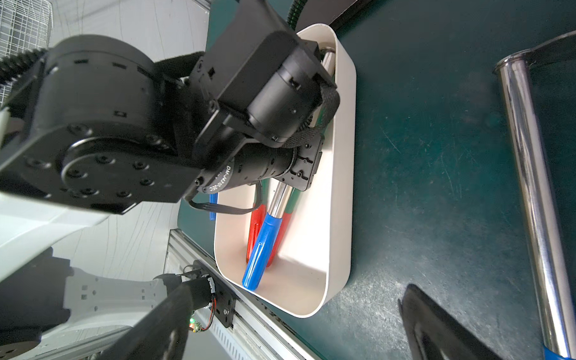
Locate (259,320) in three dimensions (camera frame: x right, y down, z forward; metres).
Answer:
(-0.053, 0.250, 0.412)

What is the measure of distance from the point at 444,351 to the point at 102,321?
0.423 meters

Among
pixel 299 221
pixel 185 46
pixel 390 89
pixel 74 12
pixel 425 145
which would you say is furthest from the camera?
pixel 185 46

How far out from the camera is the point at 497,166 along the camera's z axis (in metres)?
0.210

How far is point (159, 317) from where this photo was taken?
76mm

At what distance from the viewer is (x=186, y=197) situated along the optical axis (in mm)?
178

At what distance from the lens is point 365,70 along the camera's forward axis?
0.318 meters

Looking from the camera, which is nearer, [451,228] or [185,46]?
[451,228]

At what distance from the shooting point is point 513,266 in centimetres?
19.7

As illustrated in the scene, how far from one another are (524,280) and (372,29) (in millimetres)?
336

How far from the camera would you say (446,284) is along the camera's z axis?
22.9 cm

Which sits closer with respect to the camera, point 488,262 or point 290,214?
point 488,262

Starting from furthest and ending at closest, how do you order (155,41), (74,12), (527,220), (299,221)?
1. (155,41)
2. (74,12)
3. (299,221)
4. (527,220)

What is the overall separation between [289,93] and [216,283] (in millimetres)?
479

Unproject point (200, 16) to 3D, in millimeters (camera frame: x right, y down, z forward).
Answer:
(-284, -494, 692)

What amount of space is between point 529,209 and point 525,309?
8.5 centimetres

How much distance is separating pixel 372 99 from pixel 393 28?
95mm

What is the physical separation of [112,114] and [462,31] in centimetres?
34.6

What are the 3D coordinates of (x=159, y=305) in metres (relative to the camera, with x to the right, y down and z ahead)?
(-0.047, 0.043, 0.080)

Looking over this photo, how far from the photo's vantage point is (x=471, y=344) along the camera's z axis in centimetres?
6.3

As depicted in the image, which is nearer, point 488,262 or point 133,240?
point 488,262

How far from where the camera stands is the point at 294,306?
284 millimetres

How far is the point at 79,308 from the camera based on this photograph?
28.7 cm
